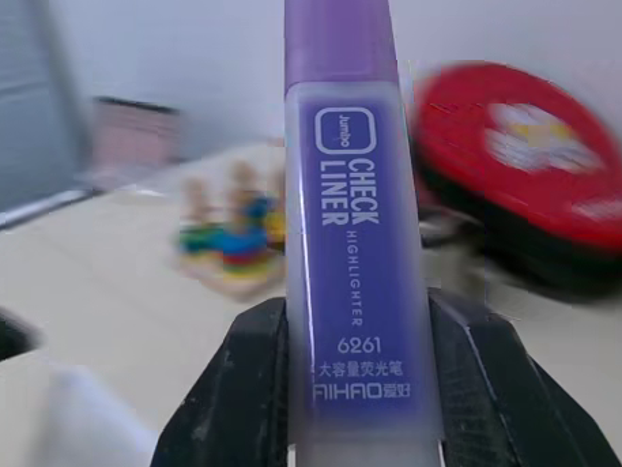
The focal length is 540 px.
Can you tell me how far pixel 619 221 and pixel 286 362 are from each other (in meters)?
0.44

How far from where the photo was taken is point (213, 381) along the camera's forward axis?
0.231ft

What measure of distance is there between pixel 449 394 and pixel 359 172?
0.04 metres

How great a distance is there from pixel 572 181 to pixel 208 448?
483mm

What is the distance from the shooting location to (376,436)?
0.08 meters

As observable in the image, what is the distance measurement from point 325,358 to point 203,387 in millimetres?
22

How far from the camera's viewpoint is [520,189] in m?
0.45

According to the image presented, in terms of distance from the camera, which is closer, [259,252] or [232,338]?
[232,338]

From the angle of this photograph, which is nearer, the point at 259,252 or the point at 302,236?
the point at 302,236

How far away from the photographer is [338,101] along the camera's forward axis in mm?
108

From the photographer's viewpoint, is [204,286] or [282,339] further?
[204,286]

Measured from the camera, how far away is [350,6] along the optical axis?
0.393 ft

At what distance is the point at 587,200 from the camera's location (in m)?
0.46

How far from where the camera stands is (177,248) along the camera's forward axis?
62.0 centimetres

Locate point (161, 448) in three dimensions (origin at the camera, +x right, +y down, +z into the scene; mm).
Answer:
(-18, 26, 63)

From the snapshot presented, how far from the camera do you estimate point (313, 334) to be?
8.7 cm

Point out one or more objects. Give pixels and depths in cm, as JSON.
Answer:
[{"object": "purple marker", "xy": [354, 256], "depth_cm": 9.3}]

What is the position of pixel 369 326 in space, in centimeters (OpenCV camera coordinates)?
(1.0, 1.5, 8.7)
